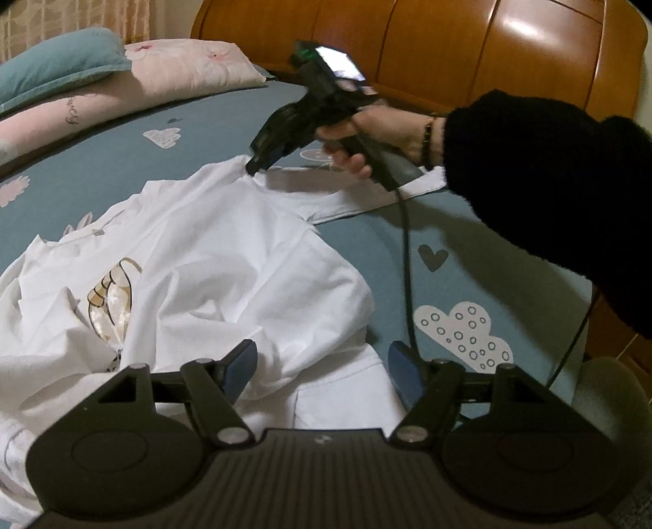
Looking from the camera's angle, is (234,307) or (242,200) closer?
(234,307)

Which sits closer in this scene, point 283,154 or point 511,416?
point 511,416

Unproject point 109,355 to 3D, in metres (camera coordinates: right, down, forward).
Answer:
(-0.154, 0.058, 0.174)

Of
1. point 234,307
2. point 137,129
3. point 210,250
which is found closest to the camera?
point 234,307

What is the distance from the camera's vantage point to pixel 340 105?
25.5cm

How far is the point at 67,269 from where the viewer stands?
0.243 metres

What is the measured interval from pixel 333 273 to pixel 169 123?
591 mm

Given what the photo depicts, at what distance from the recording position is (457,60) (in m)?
0.518

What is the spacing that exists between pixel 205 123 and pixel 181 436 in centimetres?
64.2

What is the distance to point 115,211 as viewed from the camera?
31.7 centimetres

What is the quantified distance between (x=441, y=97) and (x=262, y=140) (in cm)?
52.7

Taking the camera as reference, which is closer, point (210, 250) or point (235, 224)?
point (210, 250)

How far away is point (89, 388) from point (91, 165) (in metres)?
0.482

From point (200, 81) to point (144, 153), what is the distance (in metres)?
0.386

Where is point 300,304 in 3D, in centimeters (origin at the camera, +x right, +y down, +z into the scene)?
(-1.6, 2.0, 20.9)

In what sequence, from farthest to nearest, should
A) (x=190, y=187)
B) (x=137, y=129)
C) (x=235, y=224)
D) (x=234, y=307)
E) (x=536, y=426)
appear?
(x=137, y=129) > (x=190, y=187) > (x=235, y=224) > (x=234, y=307) > (x=536, y=426)

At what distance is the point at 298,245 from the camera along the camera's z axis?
20.9cm

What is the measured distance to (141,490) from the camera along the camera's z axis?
0.037 m

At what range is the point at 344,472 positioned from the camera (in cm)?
4.8

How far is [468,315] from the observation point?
27.1cm

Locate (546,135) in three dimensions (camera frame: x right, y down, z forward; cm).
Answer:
(16.3, -10.2, 15.9)

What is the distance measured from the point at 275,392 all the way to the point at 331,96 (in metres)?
0.253

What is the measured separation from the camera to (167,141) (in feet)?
1.564
